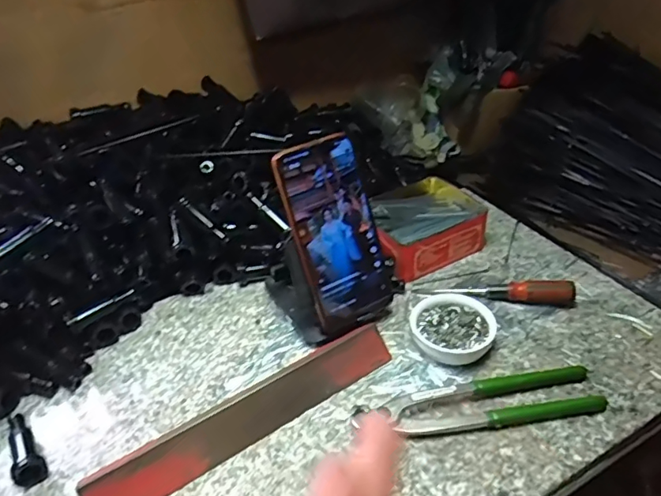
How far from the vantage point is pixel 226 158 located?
600 mm

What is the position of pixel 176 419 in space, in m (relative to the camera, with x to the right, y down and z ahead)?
(-0.128, 0.142, 0.438)

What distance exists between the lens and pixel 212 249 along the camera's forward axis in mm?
557

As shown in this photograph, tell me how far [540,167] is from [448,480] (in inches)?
18.62

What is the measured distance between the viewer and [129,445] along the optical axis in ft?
1.379

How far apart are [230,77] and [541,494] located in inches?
24.27

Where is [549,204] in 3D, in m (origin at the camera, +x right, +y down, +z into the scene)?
(0.290, -0.058, 0.701)

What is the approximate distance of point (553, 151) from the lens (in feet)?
2.263

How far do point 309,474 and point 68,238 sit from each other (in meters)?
0.324

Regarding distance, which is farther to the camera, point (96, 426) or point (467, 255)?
point (467, 255)

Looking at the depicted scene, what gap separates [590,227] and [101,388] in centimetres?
57.6

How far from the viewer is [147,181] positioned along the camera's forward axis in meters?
0.579

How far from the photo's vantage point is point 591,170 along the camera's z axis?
0.659 meters

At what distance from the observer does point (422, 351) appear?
473 millimetres

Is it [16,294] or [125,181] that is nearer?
[16,294]

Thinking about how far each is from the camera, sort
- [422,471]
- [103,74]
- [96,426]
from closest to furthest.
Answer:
[422,471] < [96,426] < [103,74]

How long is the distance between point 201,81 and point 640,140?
560 mm

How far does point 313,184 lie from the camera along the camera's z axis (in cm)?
45.7

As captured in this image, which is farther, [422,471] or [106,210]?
[106,210]

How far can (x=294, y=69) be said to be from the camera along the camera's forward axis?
2.970 ft

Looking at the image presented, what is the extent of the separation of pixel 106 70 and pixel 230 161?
0.218m

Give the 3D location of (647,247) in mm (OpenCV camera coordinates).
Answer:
(355, 0, 592)

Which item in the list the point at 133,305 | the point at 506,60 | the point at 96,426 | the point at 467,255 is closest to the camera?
the point at 96,426
